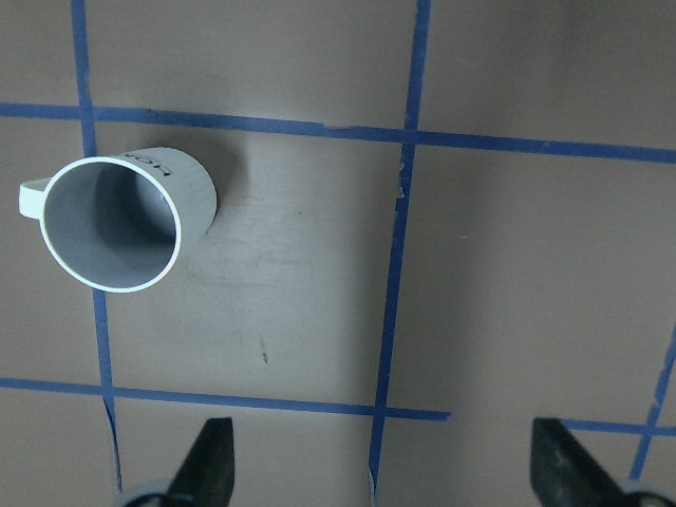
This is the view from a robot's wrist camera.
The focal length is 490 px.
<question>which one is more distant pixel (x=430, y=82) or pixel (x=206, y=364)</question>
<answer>pixel (x=206, y=364)</answer>
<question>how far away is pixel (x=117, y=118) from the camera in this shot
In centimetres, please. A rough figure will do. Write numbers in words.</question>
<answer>thirty-two centimetres</answer>
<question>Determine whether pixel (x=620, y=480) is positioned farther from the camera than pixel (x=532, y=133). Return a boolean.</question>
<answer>true</answer>
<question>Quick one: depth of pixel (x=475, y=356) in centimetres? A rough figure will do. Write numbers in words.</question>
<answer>thirty-seven centimetres</answer>
